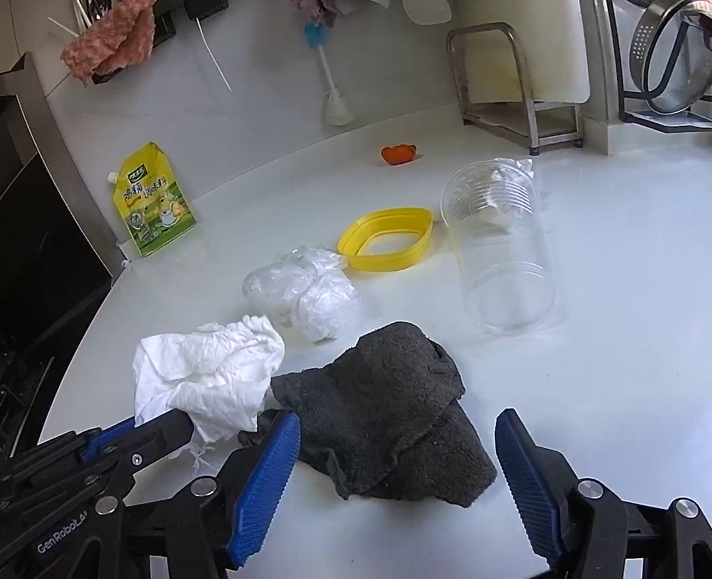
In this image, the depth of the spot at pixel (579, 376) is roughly 5.8 inches.
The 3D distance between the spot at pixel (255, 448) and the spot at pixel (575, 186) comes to 13.5 inches.
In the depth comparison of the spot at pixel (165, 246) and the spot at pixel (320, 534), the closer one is the spot at pixel (320, 534).
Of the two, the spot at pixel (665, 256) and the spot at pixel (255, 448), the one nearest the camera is the spot at pixel (255, 448).
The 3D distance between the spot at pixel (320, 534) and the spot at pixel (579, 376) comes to 5.7 inches.
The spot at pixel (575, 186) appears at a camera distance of 11.3 inches.
